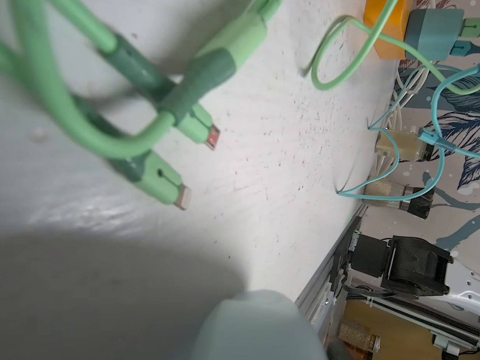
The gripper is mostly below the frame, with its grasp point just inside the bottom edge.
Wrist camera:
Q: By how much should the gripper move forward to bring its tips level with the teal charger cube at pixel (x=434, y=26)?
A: 23.0 centimetres
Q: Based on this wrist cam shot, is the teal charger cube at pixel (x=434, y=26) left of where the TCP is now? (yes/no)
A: no
